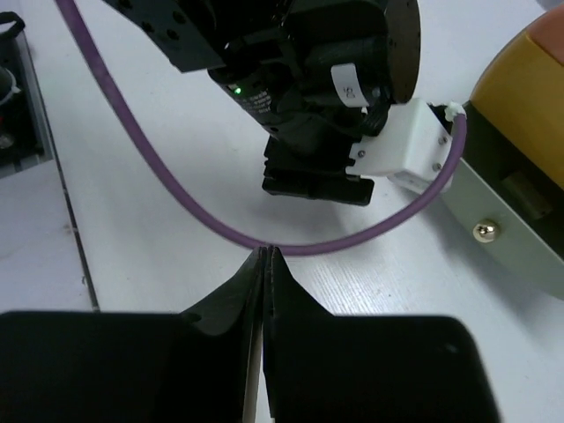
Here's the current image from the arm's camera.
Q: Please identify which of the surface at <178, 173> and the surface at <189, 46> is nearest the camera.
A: the surface at <189, 46>
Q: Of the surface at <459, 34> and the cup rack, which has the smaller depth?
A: not in view
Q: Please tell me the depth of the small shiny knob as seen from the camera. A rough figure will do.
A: 13 inches
